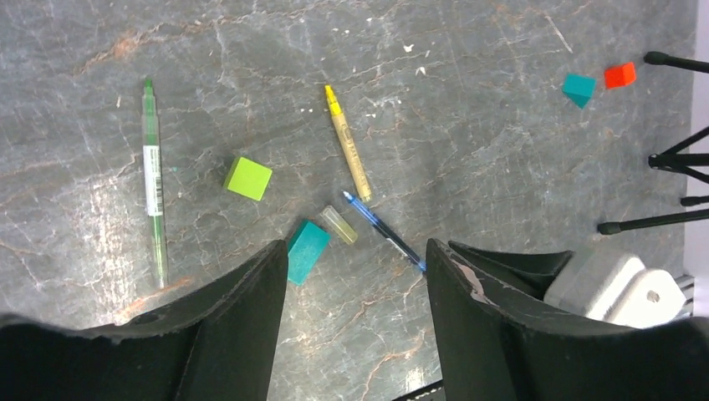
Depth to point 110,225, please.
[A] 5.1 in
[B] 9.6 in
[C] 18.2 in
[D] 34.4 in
B
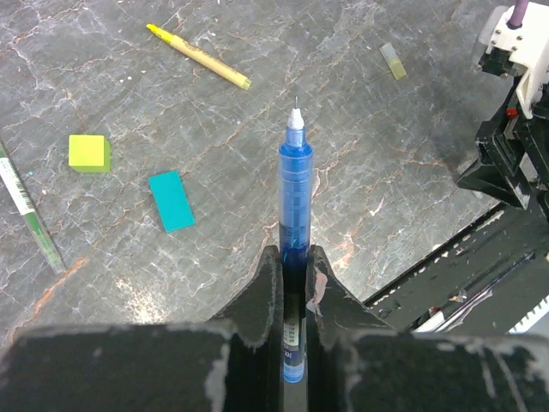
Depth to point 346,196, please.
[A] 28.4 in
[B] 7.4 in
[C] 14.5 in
C
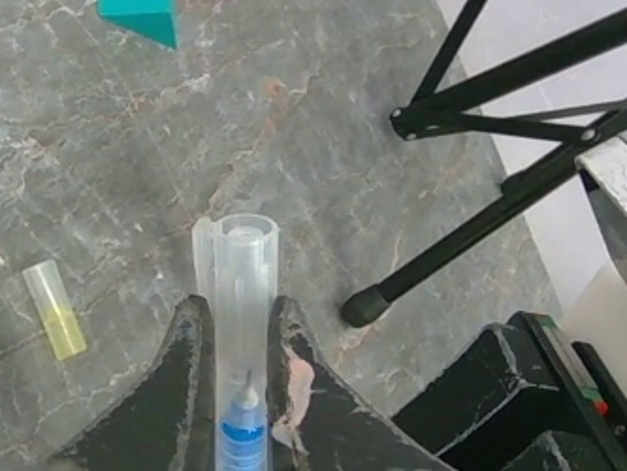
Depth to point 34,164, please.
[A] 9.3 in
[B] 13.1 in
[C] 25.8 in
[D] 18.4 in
B
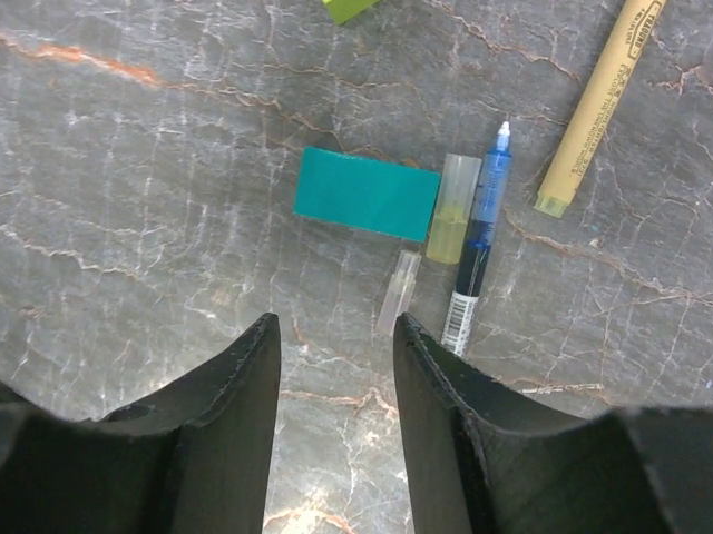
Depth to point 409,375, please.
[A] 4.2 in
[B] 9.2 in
A
